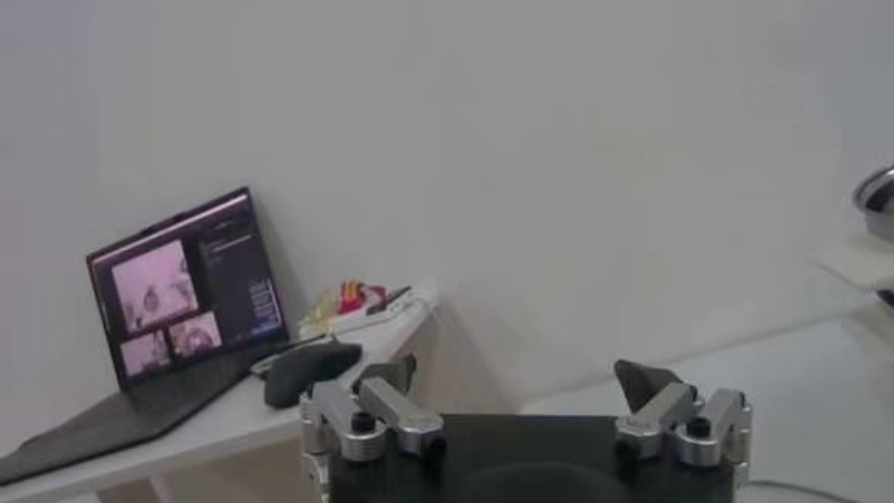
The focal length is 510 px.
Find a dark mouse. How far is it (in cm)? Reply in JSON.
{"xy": [314, 362], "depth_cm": 51.2}
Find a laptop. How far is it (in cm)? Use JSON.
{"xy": [183, 284], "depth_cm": 81.4}
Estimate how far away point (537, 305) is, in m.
0.736
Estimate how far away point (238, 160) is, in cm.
78.4
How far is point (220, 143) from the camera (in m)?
0.784
